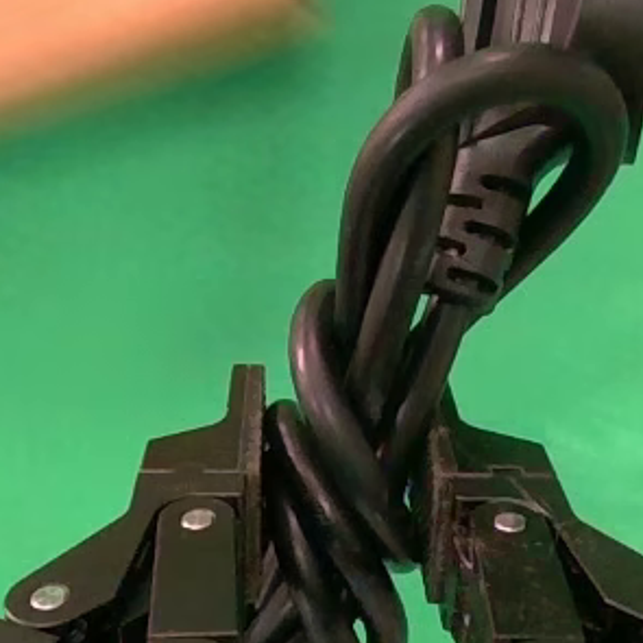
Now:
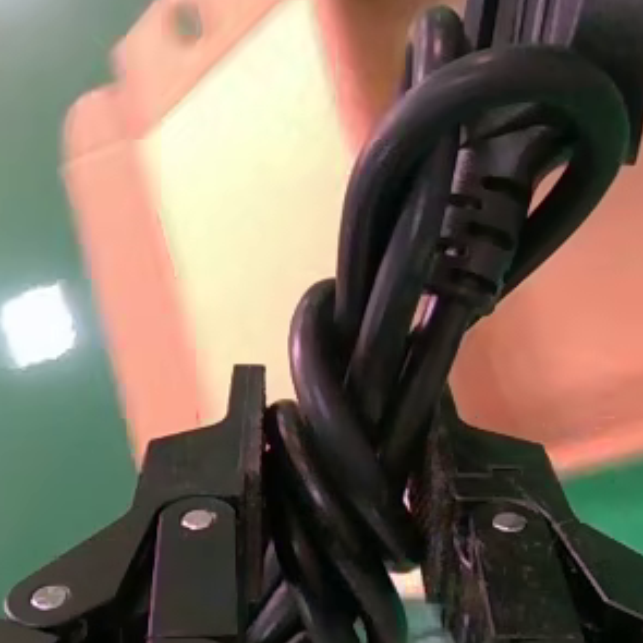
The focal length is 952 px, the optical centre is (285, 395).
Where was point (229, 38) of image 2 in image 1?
out of view
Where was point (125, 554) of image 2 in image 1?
on the gripper
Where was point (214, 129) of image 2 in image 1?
out of view
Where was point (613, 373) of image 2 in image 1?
out of view
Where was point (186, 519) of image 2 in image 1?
on the gripper
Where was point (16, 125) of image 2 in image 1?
out of view
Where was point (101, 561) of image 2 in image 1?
on the gripper
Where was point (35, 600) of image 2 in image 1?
on the gripper
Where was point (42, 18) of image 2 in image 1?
out of view
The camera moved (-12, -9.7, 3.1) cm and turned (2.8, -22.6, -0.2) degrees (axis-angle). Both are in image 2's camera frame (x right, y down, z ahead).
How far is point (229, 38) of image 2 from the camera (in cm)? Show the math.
Match in image 1: out of view, so can't triangulate
Estimated depth ≈ 50.7 cm
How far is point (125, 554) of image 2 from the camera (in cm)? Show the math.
Match in image 1: it moves with the camera, so can't triangulate
Estimated depth ≈ 11.8 cm
